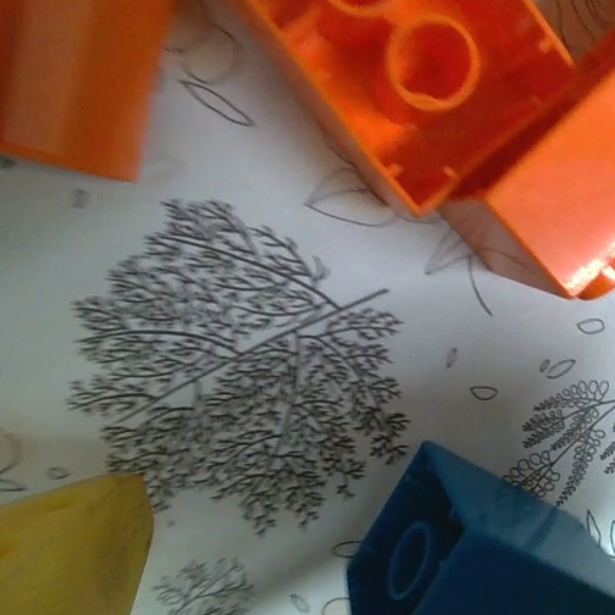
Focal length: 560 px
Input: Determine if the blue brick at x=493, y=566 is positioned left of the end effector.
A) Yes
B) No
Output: B)
